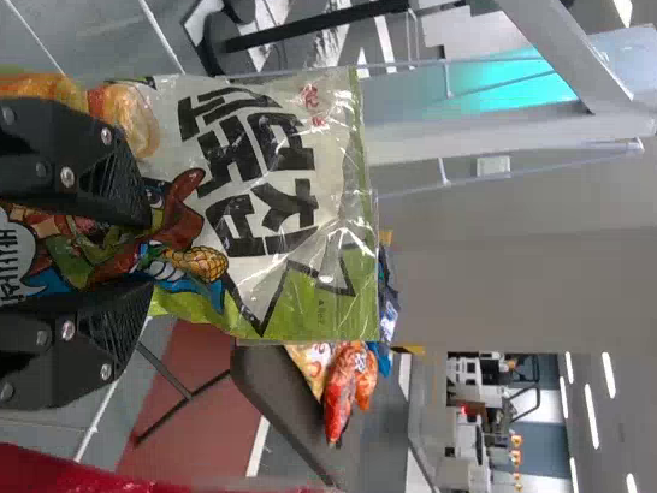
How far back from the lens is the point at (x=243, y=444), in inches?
I'd say 86.6 inches.
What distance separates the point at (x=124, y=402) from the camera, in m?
It's about 1.546 meters away.
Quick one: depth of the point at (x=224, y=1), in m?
Approximately 2.254 meters.
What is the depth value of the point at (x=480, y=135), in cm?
It's roughly 23.6 centimeters from the lens.
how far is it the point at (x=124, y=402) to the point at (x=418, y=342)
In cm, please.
128.4 centimeters or so.
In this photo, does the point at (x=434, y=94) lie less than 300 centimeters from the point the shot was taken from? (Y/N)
Y
